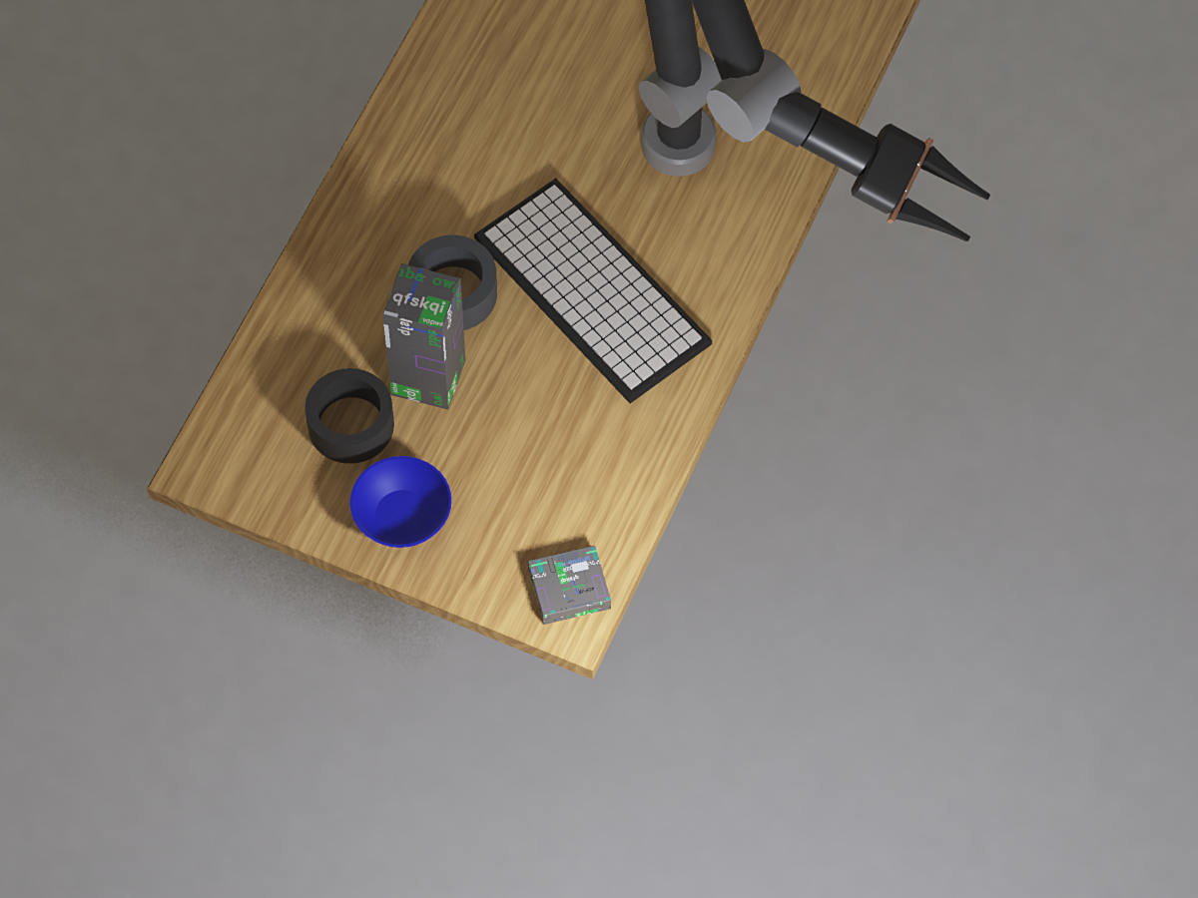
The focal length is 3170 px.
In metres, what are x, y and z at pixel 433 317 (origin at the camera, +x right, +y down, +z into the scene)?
(-0.190, -0.151, 3.647)

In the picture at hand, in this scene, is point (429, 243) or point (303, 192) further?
point (303, 192)

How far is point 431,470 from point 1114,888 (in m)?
1.176

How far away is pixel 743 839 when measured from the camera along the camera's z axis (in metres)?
4.289

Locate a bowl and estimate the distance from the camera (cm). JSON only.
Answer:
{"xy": [400, 501], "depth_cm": 375.3}

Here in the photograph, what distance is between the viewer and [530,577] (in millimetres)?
3706

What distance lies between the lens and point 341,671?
4400mm

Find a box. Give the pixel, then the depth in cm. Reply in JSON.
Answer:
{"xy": [569, 585], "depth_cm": 367.9}

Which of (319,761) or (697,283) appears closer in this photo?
(697,283)

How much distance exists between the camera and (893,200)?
11.480 ft

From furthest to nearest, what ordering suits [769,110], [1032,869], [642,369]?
[1032,869] > [642,369] > [769,110]

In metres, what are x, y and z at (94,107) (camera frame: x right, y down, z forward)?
(-0.768, -0.521, 4.829)

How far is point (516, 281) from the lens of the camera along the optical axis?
389.1 cm

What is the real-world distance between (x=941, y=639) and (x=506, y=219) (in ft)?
3.135

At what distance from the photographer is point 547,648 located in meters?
3.671

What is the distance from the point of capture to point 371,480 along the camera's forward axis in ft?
12.285

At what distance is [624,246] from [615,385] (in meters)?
0.201

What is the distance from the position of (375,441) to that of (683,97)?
56.0cm

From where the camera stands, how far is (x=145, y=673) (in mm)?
4397
